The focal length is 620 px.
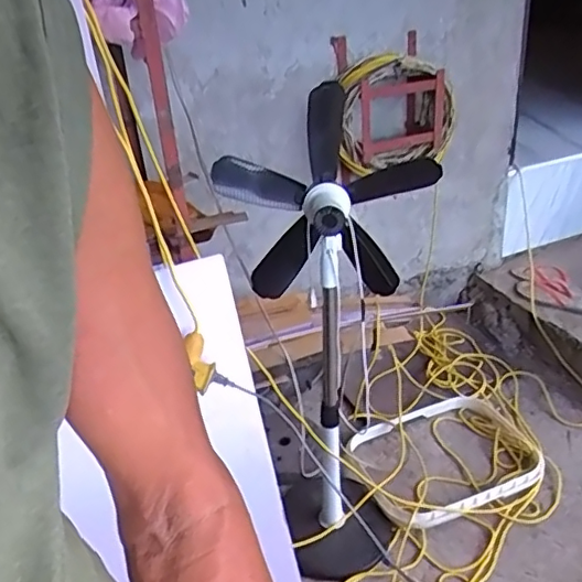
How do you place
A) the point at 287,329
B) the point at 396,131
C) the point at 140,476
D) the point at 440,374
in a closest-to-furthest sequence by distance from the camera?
the point at 140,476
the point at 287,329
the point at 396,131
the point at 440,374

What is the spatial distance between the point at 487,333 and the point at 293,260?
0.999m

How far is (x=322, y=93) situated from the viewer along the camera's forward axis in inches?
41.35

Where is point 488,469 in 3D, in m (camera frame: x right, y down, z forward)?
(0.493, 0.444, 1.548)

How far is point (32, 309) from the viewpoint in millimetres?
222

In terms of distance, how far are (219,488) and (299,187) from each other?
2.707 ft

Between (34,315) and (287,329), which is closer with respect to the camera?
(34,315)

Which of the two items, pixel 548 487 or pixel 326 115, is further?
pixel 548 487

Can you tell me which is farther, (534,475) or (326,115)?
(534,475)

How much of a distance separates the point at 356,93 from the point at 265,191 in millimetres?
488

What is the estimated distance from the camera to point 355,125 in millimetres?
1494

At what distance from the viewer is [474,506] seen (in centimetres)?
142.2

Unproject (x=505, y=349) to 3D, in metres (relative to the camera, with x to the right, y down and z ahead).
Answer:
(0.647, 0.178, 1.874)

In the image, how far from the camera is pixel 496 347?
74.18 inches

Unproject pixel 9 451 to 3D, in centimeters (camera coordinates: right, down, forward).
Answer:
(-11.3, 6.5, 25.0)

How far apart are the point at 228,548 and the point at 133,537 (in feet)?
0.181

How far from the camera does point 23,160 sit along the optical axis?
8.47 inches

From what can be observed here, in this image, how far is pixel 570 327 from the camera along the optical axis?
178.5cm

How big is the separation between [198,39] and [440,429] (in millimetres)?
1153

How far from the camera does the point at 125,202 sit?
10.88 inches

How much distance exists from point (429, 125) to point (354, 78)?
9.19 inches

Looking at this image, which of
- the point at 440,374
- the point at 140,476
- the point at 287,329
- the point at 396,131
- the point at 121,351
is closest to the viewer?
the point at 121,351

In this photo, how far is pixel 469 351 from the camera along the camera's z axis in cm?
187.1
